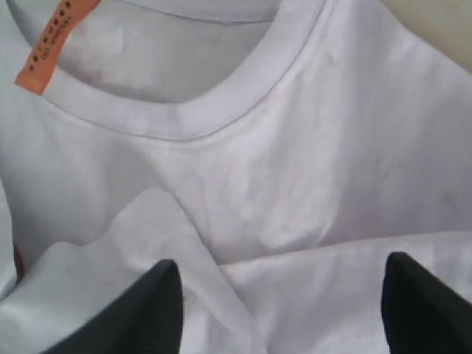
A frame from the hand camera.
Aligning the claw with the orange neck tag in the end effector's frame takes 9.4cm left and 7.1cm up.
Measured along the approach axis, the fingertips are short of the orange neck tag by 11.0cm.
